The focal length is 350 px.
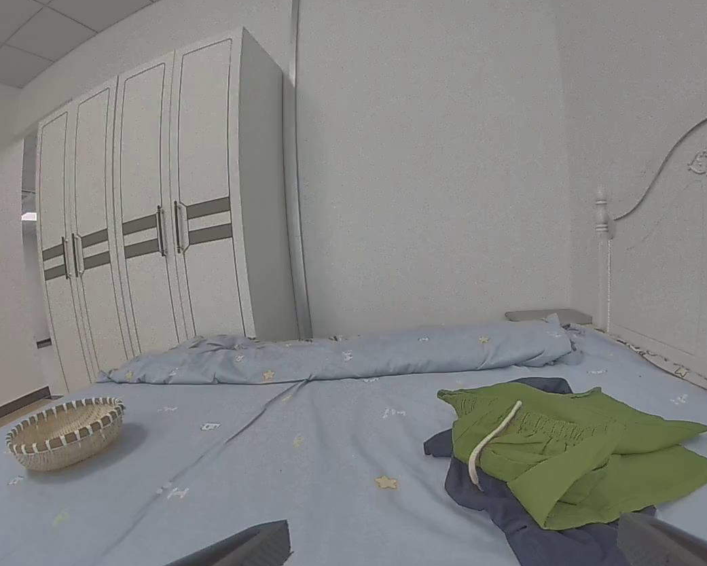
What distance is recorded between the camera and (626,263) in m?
1.002

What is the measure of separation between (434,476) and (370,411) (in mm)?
283

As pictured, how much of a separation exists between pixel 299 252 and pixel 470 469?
1830 mm

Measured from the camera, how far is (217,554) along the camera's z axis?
0.216 ft

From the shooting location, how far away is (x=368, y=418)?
2.202 feet

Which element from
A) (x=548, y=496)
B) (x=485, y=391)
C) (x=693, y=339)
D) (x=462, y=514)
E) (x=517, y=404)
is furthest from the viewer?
(x=693, y=339)

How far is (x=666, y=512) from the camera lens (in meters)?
0.240

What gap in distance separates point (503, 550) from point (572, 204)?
6.180 ft

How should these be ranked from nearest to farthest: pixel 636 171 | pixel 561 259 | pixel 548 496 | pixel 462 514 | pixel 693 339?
1. pixel 548 496
2. pixel 462 514
3. pixel 693 339
4. pixel 636 171
5. pixel 561 259

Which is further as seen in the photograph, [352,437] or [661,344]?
[661,344]

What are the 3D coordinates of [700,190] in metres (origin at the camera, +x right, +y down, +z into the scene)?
(0.828, -0.281, 0.603)

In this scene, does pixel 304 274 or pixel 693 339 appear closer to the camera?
pixel 693 339

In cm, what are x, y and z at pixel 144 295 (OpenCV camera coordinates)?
(-108.4, 3.3, 176.6)

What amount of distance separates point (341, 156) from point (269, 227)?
1.883 ft

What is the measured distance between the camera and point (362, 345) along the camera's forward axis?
1049mm

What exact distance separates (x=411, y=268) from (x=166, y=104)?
155.6 centimetres

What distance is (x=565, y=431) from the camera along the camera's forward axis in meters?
0.345

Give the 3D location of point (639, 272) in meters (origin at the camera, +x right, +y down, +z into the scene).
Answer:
(0.922, -0.074, 0.916)

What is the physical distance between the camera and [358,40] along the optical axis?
6.439 feet

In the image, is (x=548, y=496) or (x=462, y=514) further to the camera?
(x=462, y=514)

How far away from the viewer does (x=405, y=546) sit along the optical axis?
1.007 ft

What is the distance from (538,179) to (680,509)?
187.9 centimetres

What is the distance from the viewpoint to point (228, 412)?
2.607 ft
